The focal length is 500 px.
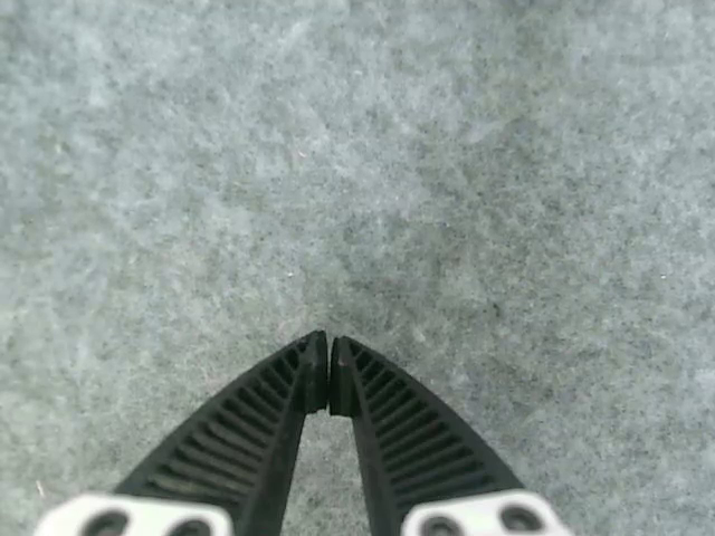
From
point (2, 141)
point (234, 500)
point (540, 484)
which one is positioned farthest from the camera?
point (540, 484)

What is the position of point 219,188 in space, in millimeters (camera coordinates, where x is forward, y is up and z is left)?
(135, 21, 40)

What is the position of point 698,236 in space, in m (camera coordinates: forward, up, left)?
(0.154, 0.010, -0.101)

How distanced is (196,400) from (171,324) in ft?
0.071

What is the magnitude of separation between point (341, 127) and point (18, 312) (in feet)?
0.317

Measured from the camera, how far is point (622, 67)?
14.8 cm

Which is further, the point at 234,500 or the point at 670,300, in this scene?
the point at 670,300

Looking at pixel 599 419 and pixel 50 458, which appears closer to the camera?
pixel 50 458

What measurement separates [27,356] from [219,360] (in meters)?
0.048

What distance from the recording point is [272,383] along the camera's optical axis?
0.354 ft

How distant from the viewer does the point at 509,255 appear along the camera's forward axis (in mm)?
146

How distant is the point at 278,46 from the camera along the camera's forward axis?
135 millimetres

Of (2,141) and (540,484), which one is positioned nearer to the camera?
(2,141)

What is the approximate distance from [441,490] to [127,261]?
0.099m

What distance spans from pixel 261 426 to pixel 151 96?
9.1cm

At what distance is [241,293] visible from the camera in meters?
0.137

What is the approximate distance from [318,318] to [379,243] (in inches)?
1.05

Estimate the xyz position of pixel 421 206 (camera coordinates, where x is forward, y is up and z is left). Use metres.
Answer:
(0.142, 0.018, -0.015)

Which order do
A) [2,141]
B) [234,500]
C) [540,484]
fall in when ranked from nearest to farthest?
1. [234,500]
2. [2,141]
3. [540,484]

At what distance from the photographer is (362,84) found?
13.8 cm

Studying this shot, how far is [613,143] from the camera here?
5.86 inches

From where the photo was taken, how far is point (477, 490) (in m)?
0.079

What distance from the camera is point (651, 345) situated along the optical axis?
0.503ft
